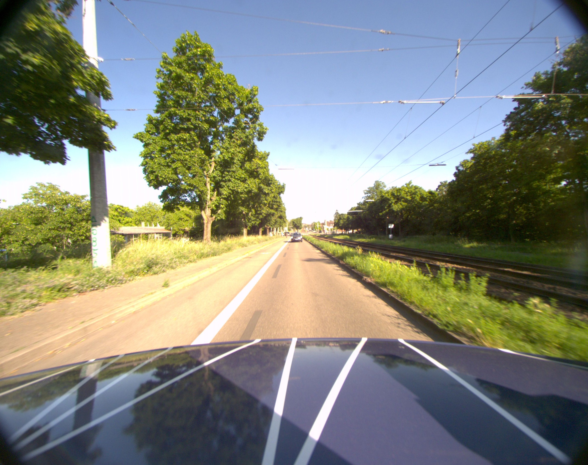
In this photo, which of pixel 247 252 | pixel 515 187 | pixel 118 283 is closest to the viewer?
pixel 118 283

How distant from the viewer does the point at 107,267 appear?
720 cm

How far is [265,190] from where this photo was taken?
17145mm

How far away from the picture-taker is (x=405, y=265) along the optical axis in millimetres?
10196

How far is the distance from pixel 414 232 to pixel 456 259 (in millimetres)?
34681

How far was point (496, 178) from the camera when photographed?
21657 mm

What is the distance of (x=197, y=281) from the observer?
7.36 m

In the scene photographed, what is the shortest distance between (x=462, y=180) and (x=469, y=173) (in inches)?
94.5

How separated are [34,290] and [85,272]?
5.49 ft

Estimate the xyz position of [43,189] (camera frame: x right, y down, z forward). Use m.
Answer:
(-31.94, -5.77, 26.22)

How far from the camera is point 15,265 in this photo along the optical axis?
24.6 feet

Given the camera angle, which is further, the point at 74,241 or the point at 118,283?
the point at 74,241

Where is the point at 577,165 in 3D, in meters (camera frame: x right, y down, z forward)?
(16.91, -4.14, 12.37)

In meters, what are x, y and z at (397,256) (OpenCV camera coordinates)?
(6.61, 1.40, 13.31)

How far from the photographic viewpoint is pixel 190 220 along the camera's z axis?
156ft

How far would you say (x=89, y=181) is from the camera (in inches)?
270

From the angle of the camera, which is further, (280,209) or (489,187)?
(280,209)

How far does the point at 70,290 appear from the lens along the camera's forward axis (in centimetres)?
492

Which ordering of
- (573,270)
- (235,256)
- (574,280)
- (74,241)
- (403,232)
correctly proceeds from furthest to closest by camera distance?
(403,232) > (74,241) > (235,256) > (573,270) > (574,280)

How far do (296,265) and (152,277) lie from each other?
6098 mm

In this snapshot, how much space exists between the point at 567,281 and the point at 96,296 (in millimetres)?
14098

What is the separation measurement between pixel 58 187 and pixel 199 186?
2811 cm
